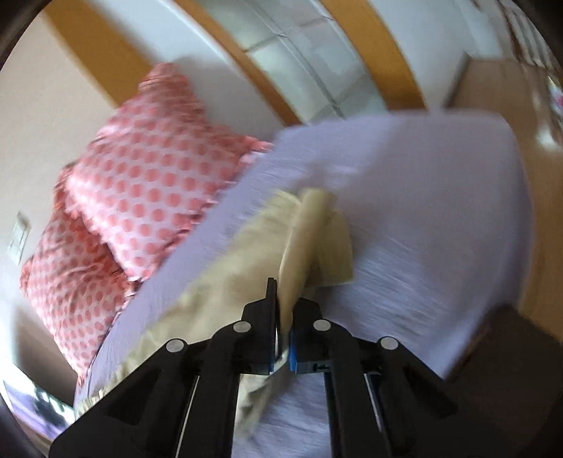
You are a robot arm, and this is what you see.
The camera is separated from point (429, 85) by 954 mm.
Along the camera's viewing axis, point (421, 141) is 159 mm out.
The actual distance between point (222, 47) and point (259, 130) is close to 301 mm.
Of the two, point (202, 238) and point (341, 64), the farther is point (341, 64).
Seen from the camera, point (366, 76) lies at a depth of 1058 mm.
